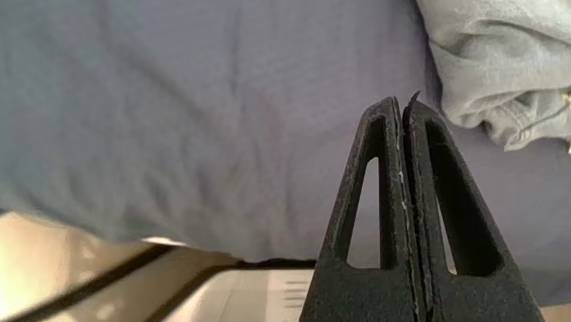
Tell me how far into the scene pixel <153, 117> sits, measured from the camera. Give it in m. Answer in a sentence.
Along the camera's viewing axis, pixel <153, 117> is 0.337 m out.
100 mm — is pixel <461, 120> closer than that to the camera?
No.
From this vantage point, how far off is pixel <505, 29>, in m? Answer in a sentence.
The depth of pixel <505, 29> is 0.268 m.
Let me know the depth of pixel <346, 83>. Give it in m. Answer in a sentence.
The range from the camera to pixel <346, 83> is 0.356 m.
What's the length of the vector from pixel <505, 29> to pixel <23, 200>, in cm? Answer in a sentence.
As the crow flies, pixel <505, 29> to pixel <23, 200> is 31.5 cm.
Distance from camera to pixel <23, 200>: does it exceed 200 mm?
Yes.
